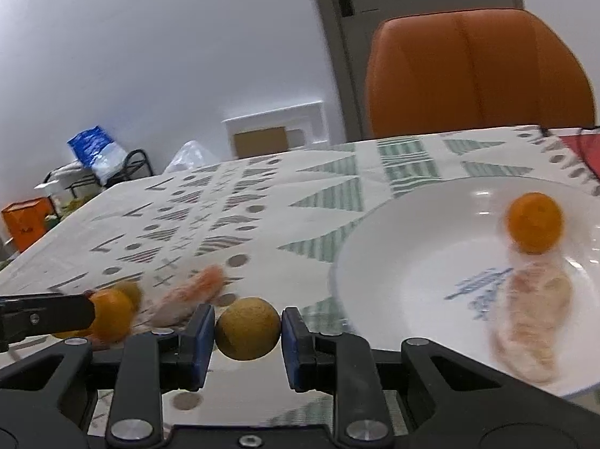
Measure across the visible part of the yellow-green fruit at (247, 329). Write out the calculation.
Actual span ~ 2.0 cm
Edges: (247, 297), (247, 360)
Span in the image = 360 - 297 = 63 px
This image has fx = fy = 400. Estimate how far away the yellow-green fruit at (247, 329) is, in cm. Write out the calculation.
Distance from the camera = focal length * actual span / span in the image = 400 * 2.0 / 63 = 12.7 cm
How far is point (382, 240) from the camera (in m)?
0.261
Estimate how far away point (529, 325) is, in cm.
16.4
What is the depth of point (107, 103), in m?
1.934
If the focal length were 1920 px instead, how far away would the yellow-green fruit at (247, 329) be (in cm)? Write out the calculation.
Distance from the camera = focal length * actual span / span in the image = 1920 * 2.0 / 63 = 61.0 cm
